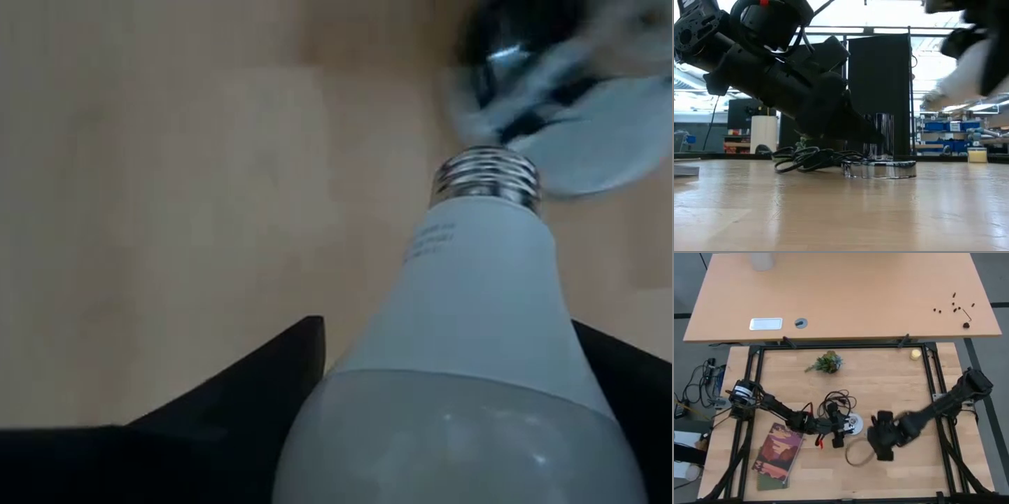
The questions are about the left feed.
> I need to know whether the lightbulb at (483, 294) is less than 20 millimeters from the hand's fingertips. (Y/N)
N.
